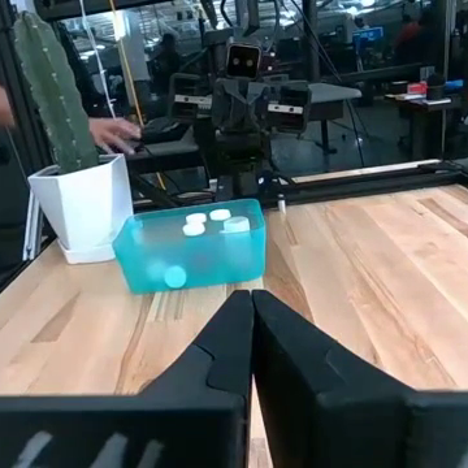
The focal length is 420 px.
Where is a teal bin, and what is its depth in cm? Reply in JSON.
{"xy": [173, 258], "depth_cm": 49.2}
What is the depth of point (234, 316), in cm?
8.7
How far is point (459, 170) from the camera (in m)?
0.724
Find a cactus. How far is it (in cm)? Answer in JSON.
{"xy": [46, 69], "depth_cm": 56.9}
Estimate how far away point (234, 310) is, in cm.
9.2
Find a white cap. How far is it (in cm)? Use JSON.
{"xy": [220, 215], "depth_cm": 56.4}
